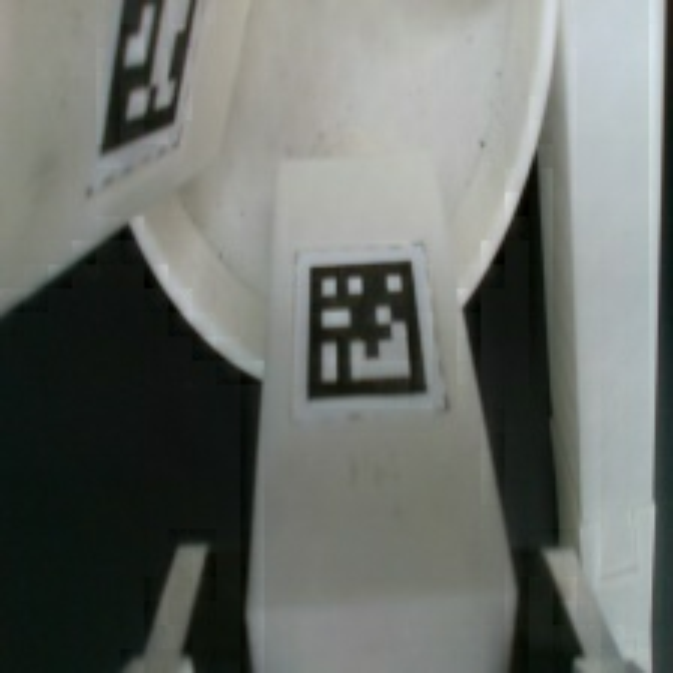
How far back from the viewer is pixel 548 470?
0.579ft

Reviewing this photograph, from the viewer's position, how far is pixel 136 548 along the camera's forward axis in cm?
20.3

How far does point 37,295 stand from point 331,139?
0.112 metres

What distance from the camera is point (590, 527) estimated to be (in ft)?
0.474

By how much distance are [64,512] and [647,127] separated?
0.218 meters

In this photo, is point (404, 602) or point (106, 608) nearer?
point (404, 602)

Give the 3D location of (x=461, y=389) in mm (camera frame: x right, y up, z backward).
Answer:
(20, -5, -80)

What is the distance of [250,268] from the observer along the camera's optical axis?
0.463 feet

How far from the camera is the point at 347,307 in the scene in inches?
3.47

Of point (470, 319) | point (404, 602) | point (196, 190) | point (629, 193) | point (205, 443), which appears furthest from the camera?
point (205, 443)

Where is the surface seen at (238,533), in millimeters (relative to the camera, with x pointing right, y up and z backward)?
(-42, -47, -197)

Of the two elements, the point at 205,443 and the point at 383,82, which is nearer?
the point at 383,82

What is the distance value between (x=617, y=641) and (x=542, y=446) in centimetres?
4.2

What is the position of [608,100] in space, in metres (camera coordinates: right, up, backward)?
(0.060, 0.029, -0.107)

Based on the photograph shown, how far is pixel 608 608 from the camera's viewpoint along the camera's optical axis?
0.154 meters

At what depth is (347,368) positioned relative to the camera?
8.3 cm

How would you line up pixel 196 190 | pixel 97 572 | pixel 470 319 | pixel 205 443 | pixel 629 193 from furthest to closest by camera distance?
pixel 97 572, pixel 205 443, pixel 470 319, pixel 196 190, pixel 629 193

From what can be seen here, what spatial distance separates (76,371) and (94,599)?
0.239 ft

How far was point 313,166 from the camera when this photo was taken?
0.122 meters

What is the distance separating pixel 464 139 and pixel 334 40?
0.038m

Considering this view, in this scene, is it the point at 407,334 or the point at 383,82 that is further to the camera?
the point at 383,82

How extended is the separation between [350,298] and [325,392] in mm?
13

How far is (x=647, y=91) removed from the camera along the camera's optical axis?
0.105 m
